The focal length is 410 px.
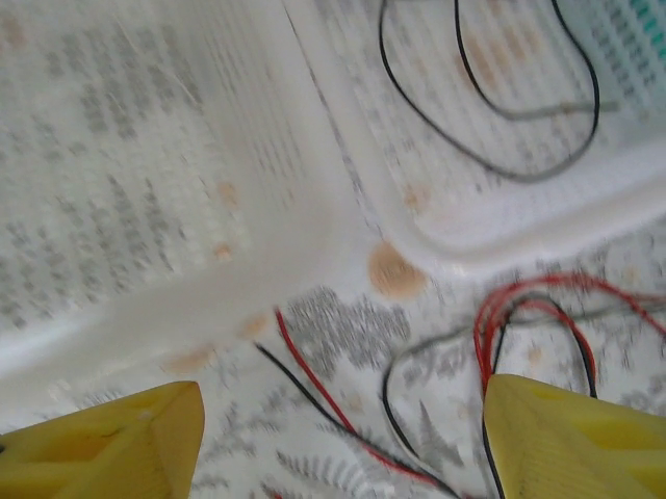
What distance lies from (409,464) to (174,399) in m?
0.219

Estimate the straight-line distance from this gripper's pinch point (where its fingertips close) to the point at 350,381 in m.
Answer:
0.174

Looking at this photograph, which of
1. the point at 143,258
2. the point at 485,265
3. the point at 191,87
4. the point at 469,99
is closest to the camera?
the point at 485,265

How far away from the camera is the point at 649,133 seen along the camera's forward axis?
0.305 metres

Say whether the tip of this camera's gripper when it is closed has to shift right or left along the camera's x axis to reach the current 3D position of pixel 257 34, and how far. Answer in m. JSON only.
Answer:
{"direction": "left", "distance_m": 0.038}

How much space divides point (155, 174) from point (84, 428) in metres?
0.221

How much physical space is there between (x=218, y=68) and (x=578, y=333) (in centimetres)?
30.8

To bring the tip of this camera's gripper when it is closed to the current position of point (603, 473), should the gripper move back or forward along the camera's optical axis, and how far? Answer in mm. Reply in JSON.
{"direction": "back", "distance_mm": 39}

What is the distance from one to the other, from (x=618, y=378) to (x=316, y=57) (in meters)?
0.289

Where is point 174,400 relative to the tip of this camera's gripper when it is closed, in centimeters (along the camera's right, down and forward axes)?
(-3.4, -0.4, -1.3)

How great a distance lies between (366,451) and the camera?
0.833ft

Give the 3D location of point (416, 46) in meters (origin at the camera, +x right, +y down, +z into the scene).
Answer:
(0.060, -0.152, 0.301)

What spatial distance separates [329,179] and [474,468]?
213 millimetres

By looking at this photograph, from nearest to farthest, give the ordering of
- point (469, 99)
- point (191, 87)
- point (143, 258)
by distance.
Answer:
1. point (143, 258)
2. point (191, 87)
3. point (469, 99)

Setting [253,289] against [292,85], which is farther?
[253,289]

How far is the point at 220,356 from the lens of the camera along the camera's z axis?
0.254 meters

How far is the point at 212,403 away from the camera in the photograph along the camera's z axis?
249 millimetres

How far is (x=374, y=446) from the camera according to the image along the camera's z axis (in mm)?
255

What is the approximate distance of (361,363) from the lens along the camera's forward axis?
0.263 meters

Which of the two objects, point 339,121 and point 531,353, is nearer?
point 339,121

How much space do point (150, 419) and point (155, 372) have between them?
0.196 metres

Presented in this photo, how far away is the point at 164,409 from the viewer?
0.252 feet

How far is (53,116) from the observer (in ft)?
0.859

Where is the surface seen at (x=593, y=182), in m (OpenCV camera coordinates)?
(0.195, -0.051, 0.304)

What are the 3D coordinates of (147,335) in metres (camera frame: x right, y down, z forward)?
(-0.118, 0.053, 0.251)

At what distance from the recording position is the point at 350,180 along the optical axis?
173mm

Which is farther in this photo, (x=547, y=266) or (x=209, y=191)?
(x=547, y=266)
